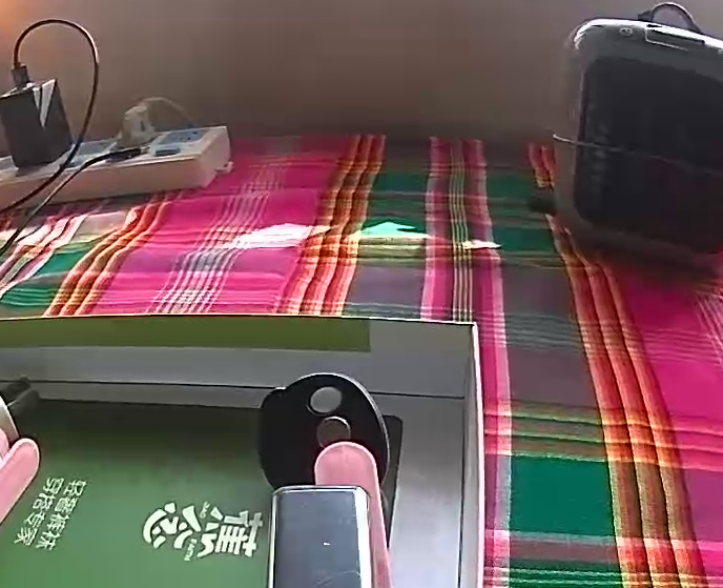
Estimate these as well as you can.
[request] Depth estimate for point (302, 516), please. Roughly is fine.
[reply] Roughly 124 mm
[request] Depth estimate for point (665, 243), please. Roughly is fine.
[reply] Roughly 332 mm
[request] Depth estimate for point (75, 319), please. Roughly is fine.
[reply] Roughly 243 mm
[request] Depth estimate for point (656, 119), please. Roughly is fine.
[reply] Roughly 307 mm
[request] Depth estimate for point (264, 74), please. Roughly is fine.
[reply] Roughly 561 mm
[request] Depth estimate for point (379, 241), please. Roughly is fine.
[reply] Roughly 356 mm
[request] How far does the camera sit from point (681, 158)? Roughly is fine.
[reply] Roughly 310 mm
